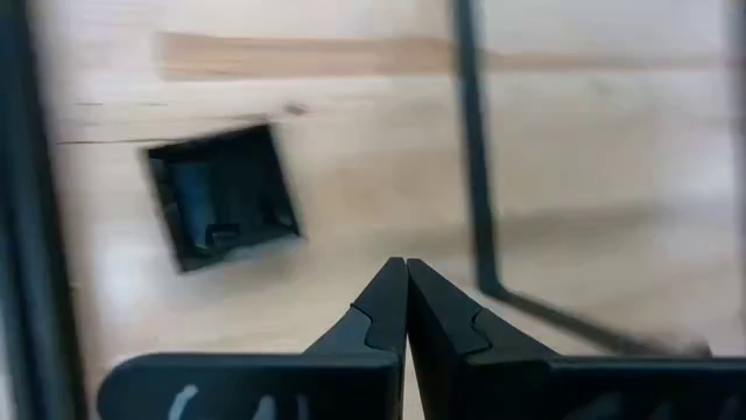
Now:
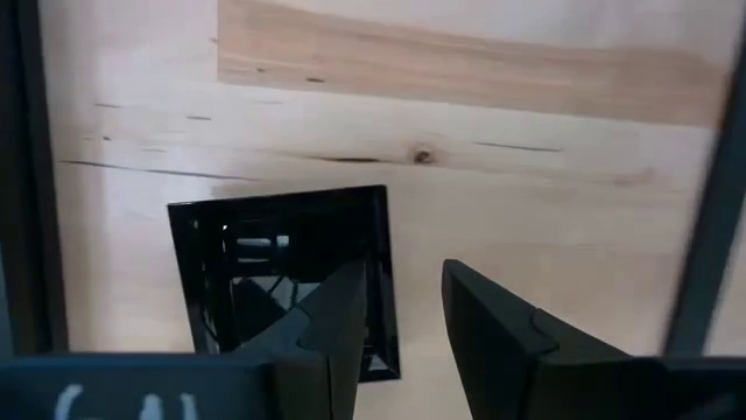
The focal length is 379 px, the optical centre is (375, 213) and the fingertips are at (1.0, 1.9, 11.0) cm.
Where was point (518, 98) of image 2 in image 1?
[344, 71]
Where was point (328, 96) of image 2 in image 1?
[229, 82]
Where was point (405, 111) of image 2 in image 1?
[278, 85]
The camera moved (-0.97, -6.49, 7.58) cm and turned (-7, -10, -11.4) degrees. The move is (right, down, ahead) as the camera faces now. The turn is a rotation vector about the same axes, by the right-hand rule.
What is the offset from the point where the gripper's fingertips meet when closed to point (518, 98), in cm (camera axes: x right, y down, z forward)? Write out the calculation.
Same point in image 1: (344, 71)
Lens distortion: small
With the camera's turn undone = (344, 71) rotated by (7, 10, 11.4) degrees = (446, 17)
Disparity in y = 17 - 98 = -81 px
Pixels from centre = 17 - 213 = -196 px
Depth = (focal length * move down - pixels from centre * move ahead) / disparity = (379 * (-6.49) - (-196) * 7.58) / (-81) = (-2459.71 - (-1485.68)) / (-81) = -974.03 / (-81) = 12.0 cm
Right of the camera = (x - centre x) * depth / focal length = (518 - 375) * 12.0 / 379 = 4.5 cm
Down from the camera = (y - centre y) * depth / focal length = (98 - 213) * 12.0 / 379 = -3.6 cm
From the fingertips = (right, down, depth) - fingertips = (4.5, -3.6, 12.0) - (1.0, 1.9, 11.0) = (3.5, -5.5, 1.0) cm
Between the fingers? no
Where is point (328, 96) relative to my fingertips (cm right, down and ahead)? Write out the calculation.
Same point in image 1: (229, 82)
Lens distortion: small
With the camera's turn undone = (229, 82) rotated by (7, 10, 11.4) degrees = (328, 15)
Disparity in y = 15 - 96 = -81 px
Pixels from centre = 15 - 213 = -198 px
Depth = (focal length * move down - pixels from centre * move ahead) / disparity = (379 * (-6.49) - (-198) * 7.58) / (-81) = (-2459.71 - (-1500.84)) / (-81) = -958.87 / (-81) = 11.8 cm
Right of the camera = (x - centre x) * depth / focal length = (328 - 375) * 11.8 / 379 = -1.5 cm
Down from the camera = (y - centre y) * depth / focal length = (96 - 213) * 11.8 / 379 = -3.6 cm
From the fingertips = (right, down, depth) - fingertips = (-1.5, -3.6, 11.8) - (1.0, 1.9, 11.0) = (-2.5, -5.5, 0.8) cm
Between the fingers? no
